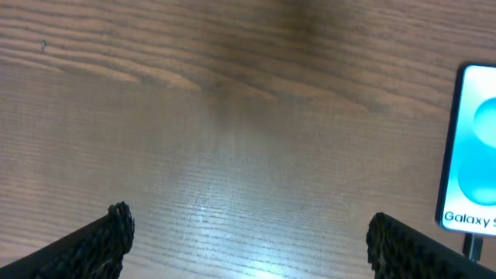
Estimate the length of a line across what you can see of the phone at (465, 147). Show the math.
True size ≈ 16.1 cm
Edges: (465, 63), (465, 232)
Size in pixels = 232 - 63 = 169 px
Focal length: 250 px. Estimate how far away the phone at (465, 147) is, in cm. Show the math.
Depth = focal length * true size / size in pixels = 250 * 16.1 / 169 = 23.8 cm
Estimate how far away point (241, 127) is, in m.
0.246
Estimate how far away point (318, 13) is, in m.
0.242
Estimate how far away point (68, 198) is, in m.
0.250
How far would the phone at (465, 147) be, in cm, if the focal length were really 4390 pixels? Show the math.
Depth = focal length * true size / size in pixels = 4390 * 16.1 / 169 = 418.2 cm
